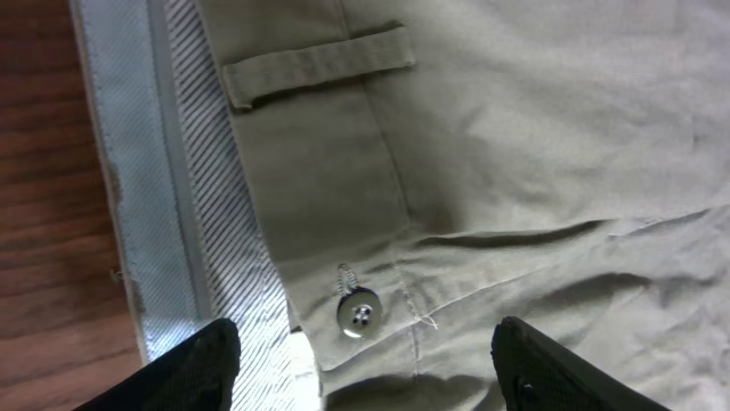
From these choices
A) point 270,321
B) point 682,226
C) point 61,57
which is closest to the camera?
point 61,57

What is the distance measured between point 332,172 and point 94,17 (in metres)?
0.072

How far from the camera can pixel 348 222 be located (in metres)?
0.113

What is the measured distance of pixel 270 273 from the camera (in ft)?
0.372

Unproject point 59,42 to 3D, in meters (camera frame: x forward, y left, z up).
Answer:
(0.090, 0.076, 0.040)

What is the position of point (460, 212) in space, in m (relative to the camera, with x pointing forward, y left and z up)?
(0.124, -0.031, -0.002)

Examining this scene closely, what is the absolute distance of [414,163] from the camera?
4.71 inches

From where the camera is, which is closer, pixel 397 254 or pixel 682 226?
pixel 397 254

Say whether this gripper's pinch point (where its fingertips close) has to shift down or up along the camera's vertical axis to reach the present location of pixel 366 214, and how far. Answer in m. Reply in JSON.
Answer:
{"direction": "up", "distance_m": 0.031}

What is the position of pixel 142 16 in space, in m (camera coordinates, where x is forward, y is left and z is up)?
(0.095, 0.059, 0.049)

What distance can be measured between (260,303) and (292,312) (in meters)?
0.010

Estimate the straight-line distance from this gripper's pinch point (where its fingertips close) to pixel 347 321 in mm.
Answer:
22

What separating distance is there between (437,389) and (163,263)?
0.352 feet

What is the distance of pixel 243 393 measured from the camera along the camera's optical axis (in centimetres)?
11.6

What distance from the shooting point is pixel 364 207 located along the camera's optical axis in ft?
0.375

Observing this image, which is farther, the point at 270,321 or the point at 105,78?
the point at 270,321

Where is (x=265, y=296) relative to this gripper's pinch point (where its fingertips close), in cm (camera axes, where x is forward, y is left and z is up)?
(1.8, 3.1, 0.6)

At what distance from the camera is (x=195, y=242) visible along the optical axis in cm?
10.5

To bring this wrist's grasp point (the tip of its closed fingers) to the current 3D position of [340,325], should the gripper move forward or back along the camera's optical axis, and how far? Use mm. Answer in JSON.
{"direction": "forward", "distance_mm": 21}

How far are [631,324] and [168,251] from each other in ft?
0.656

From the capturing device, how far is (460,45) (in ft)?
0.385

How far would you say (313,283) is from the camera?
113 millimetres

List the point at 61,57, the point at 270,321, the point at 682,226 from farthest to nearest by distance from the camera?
1. the point at 682,226
2. the point at 270,321
3. the point at 61,57

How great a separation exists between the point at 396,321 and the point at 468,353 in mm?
39

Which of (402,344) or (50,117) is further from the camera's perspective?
(402,344)

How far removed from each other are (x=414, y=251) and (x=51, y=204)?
10.3cm

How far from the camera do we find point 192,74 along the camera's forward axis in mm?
98
